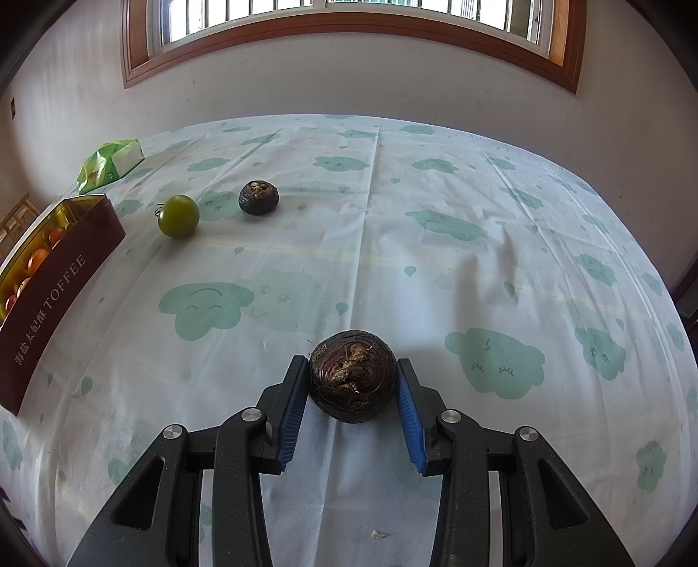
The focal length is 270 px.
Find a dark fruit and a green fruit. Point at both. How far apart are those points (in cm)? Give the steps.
Dark fruit: at (352, 367), depth ≈ 10.3 cm
Green fruit: at (178, 217), depth ≈ 17.9 cm
Offset in the image plane ≈ 16.7 cm
Depth offset = 17.9 - 10.3 = 7.6 cm
Distance = √(offset in the image plane² + depth offset²) = √(16.7² + 7.6²) = 18.3 cm
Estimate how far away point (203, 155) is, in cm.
32.8
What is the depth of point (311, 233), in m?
0.197
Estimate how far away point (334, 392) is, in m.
0.102
